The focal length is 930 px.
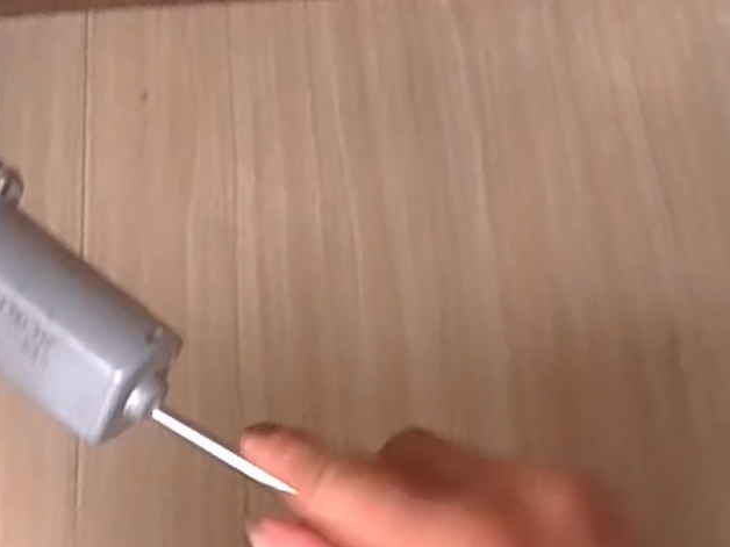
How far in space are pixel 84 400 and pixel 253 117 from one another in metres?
0.710

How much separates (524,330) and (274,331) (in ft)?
0.737

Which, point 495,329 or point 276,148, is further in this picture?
point 276,148

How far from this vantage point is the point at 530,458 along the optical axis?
77.3 cm

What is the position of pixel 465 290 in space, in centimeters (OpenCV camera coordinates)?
(9.3, 1.7, 84.6)

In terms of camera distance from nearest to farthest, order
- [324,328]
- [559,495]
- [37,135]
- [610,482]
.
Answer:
[559,495] < [610,482] < [324,328] < [37,135]

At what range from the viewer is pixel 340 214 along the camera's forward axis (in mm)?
883

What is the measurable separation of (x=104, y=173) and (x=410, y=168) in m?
0.292

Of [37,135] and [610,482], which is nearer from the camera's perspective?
[610,482]

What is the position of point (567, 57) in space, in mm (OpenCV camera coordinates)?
(206, -216, 948)

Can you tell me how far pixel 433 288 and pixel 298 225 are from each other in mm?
142

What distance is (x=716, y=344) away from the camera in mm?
808

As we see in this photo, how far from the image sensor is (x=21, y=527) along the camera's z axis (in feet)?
2.476

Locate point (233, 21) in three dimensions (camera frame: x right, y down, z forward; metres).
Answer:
(-0.134, -0.257, 0.982)

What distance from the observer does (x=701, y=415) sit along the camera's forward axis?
78.0 cm

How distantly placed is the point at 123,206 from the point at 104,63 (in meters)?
0.164

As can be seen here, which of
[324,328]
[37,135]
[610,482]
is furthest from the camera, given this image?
[37,135]

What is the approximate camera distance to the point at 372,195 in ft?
2.913

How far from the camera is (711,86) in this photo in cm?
92.9

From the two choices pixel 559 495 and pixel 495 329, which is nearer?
pixel 559 495

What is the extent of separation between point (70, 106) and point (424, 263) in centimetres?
38.3

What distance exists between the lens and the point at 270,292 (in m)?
0.853

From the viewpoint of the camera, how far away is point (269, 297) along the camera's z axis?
0.850 metres
